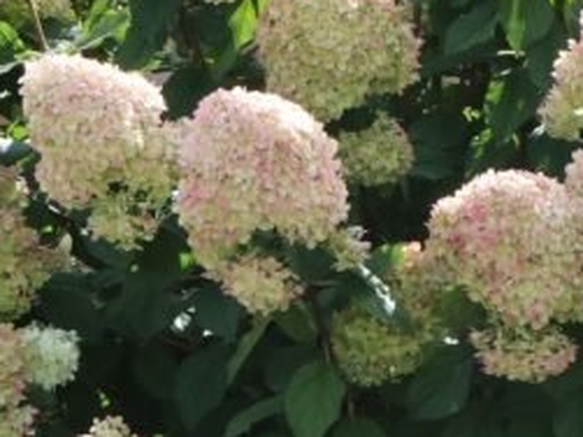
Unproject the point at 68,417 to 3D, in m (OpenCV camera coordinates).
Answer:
(-0.30, 0.26, 4.18)

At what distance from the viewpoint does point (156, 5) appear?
4029 mm

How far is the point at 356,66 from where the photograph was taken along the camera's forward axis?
3.94m

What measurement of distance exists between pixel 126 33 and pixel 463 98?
18.3 inches

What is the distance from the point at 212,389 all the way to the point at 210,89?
424 mm

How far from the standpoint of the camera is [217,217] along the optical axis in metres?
3.58

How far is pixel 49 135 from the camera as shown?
3.73 metres

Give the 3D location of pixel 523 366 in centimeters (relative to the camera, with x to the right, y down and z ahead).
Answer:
(27, 17, 362)

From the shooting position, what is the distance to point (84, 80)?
3730 millimetres

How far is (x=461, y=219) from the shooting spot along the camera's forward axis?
143 inches

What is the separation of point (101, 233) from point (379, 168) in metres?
0.41

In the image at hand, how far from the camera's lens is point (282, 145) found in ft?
11.7

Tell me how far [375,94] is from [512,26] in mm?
218

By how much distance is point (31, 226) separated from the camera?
4.30 metres

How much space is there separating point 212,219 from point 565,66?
19.2 inches

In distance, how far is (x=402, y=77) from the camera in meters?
4.02

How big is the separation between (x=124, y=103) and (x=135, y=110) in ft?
0.11

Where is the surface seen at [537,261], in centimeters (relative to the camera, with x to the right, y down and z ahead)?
(28, 5, 352)
